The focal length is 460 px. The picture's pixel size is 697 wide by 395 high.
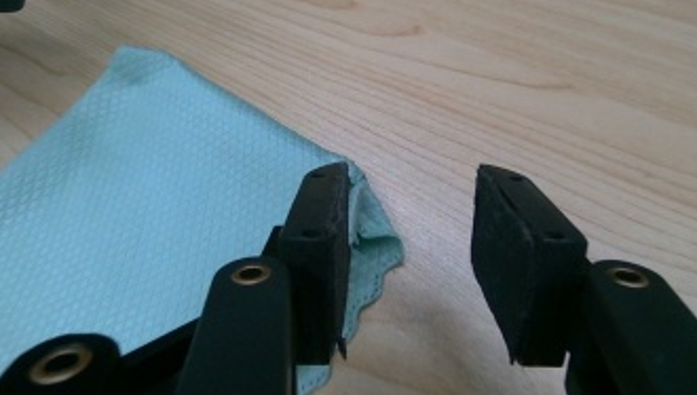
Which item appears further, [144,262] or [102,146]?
[102,146]

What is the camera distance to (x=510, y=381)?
121mm

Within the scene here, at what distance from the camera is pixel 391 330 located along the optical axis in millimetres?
132

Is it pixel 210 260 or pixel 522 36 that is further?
pixel 522 36

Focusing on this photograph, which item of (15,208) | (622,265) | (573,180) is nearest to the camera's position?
(622,265)

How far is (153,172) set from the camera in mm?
169

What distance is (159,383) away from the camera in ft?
0.220

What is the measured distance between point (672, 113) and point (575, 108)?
34 millimetres

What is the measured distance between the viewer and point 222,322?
2.48 inches

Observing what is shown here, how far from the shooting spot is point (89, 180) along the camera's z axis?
170 millimetres

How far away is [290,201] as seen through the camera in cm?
15.6

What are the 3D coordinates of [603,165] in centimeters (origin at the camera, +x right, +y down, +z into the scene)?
(8.6, -1.1, 14.9)

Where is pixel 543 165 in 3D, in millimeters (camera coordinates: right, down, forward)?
(66, -11, 152)

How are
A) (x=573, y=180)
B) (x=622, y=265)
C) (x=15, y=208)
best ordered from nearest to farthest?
(x=622, y=265) → (x=573, y=180) → (x=15, y=208)

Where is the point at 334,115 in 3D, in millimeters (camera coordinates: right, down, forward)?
(-5, -31, 173)

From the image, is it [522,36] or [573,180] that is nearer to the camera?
[573,180]

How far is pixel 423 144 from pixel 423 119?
1.1 centimetres

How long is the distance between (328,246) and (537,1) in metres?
0.170

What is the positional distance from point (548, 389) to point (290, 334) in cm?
9.0

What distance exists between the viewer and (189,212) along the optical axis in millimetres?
159

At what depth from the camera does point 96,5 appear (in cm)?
22.1

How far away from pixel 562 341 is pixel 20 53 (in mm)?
242

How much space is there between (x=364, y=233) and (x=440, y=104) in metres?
0.060
